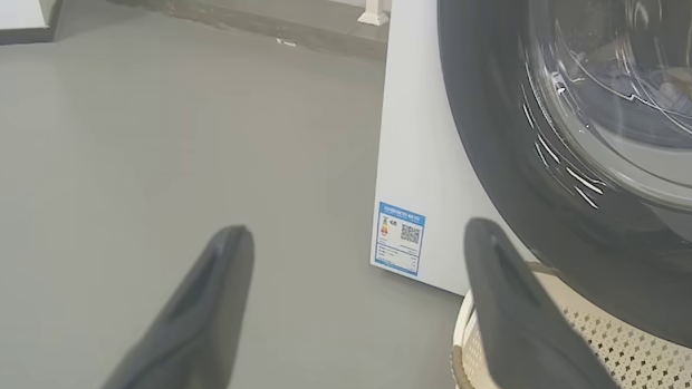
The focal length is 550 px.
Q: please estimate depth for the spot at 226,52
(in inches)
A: 62.1 in
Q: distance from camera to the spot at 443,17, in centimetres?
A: 54.5 cm
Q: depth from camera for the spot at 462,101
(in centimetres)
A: 57.9 cm
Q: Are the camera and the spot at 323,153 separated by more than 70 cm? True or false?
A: true
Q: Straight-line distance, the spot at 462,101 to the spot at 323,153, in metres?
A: 0.570 m
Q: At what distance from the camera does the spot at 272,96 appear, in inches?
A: 52.9 in
